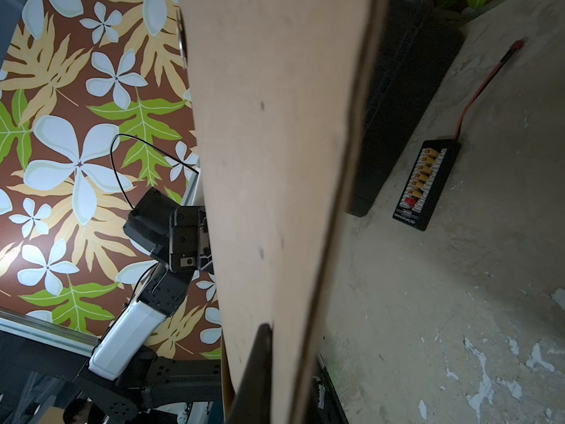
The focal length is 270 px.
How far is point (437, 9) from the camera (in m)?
0.574
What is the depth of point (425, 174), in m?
0.451
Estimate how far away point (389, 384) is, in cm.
39.1
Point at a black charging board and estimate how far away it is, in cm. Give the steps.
Position in the image: (433, 164)
Opposite edges: (410, 173), (443, 188)
Apparent size = √((443 − 410)² + (188 − 173)²) = 36 px
Real size ≈ 5.9 cm
Depth = focal length × real size ÷ apparent size = 270 × 5.9 ÷ 36 = 44.2 cm
